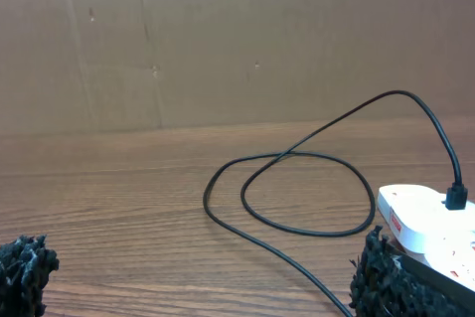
I want to know the distance between the gripper fingertips and the connector located at x=458, y=192. Give it in mm. Just the number.
Answer:
280
